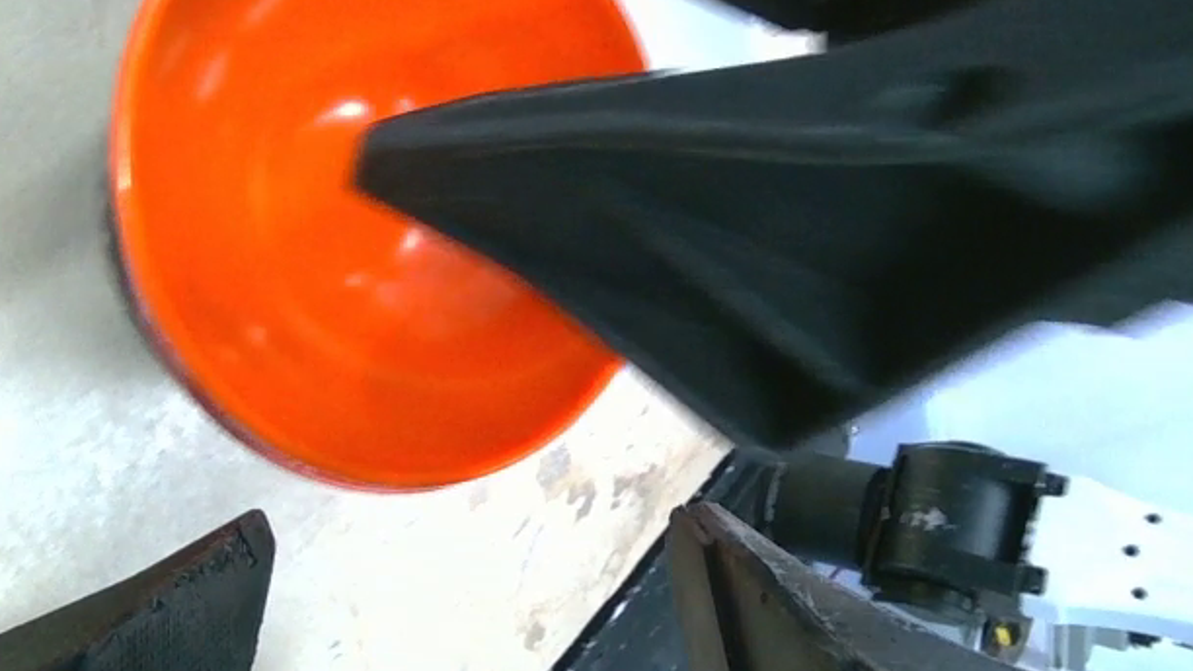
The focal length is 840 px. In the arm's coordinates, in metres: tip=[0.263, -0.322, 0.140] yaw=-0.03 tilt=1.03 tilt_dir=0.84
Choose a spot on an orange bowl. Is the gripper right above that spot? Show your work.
Orange bowl: pixel (381, 361)
Where the gripper would land: (390, 496)
Offset right in the image ~ 0.012 m
Offset up in the image ~ 0.024 m
Image right, in the arm's axes = (cos(yaw), sin(yaw)) = (cos(-0.03), sin(-0.03)) = (1.000, -0.030)
Image up, in the arm's axes = (-sin(yaw), cos(yaw)) = (0.030, 1.000)
Move = offset right * image right + offset up * image up = 0.012 * (1.000, -0.030) + 0.024 * (0.030, 1.000) = (0.013, 0.024) m
Target = tip + move = (0.263, -0.322) + (0.013, 0.024) = (0.276, -0.298) m
Distance to move = sqrt(0.013**2 + 0.024**2) = 0.027 m
Lined up (within 0.02 m)? 0.027 >= 0.02, so no
